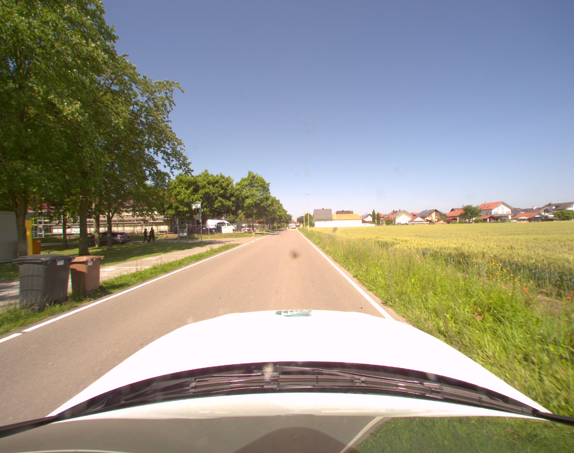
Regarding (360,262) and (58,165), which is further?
(58,165)

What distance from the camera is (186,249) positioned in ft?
52.0

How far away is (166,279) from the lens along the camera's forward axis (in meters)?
6.56

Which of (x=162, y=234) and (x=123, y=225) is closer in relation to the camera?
(x=162, y=234)

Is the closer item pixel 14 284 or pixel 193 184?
pixel 14 284

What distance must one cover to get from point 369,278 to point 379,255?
117cm

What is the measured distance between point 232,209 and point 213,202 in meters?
2.83

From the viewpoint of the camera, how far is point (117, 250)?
62.0ft

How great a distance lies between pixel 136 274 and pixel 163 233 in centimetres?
3325

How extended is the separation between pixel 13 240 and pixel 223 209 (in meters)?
20.7

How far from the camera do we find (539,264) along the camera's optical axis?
4316 mm

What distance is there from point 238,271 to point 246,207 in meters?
29.3

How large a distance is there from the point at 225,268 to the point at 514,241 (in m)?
13.1

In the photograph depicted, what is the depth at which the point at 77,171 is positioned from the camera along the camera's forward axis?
462 inches

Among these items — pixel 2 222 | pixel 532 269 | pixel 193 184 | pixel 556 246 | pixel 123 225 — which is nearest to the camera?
pixel 532 269

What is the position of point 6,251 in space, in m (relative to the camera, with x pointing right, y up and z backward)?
(-16.13, -1.41, -13.15)

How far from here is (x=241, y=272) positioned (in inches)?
288

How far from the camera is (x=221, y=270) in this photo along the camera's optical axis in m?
7.83

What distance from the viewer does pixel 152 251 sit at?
16665 mm

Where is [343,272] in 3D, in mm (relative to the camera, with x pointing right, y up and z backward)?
(1847, -1463, -7231)

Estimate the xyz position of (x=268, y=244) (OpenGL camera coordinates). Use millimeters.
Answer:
(-1595, -1484, -19171)

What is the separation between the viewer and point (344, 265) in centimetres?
822

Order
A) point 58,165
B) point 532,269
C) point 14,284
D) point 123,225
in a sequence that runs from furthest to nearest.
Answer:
point 123,225
point 58,165
point 14,284
point 532,269
